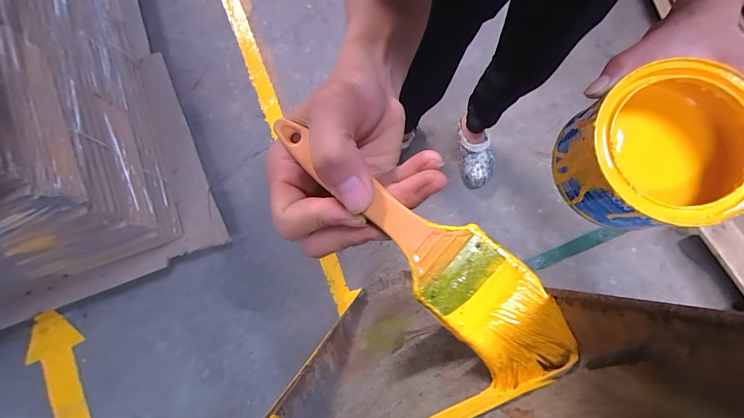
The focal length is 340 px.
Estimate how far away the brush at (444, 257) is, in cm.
17.1
